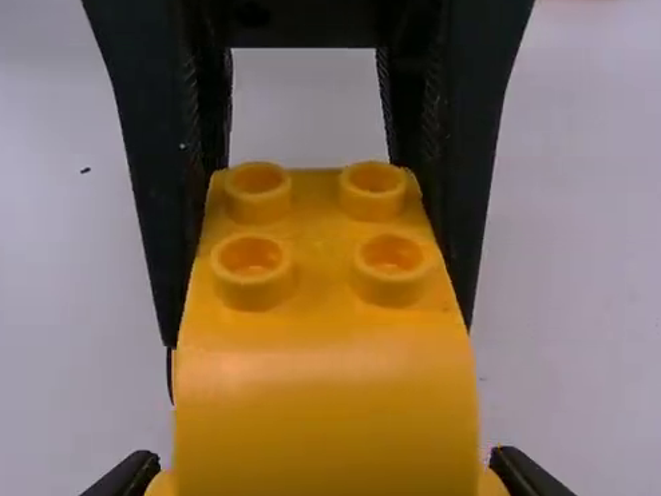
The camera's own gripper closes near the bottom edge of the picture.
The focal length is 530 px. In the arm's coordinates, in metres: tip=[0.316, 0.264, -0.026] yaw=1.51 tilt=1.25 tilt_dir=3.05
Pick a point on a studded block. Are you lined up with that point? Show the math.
Studded block: pixel (327, 435)
Spot straight below the gripper: (332, 480)
Offset right in the image ≈ -0.002 m
Offset up in the image ≈ -0.011 m (measured parallel to the ground, though from here the point appears above the landing spot)
Image right, in the arm's axes = (cos(yaw), sin(yaw)) = (cos(1.51), sin(1.51)) = (0.061, 0.998)
Image up, in the arm's axes = (-sin(yaw), cos(yaw)) = (-0.998, 0.061)
Move = offset right × image right + offset up × image up = -0.002 × (0.061, 0.998) + (-0.011) × (-0.998, 0.061) = (0.011, -0.003) m
New position = tip + move = (0.316, 0.264) + (0.011, -0.003) = (0.327, 0.261) m
Distance to move = √(0.011² + (-0.003)²) = 0.011 m
Lined up (within 0.02 m)? 0.011 < 0.02, so yes
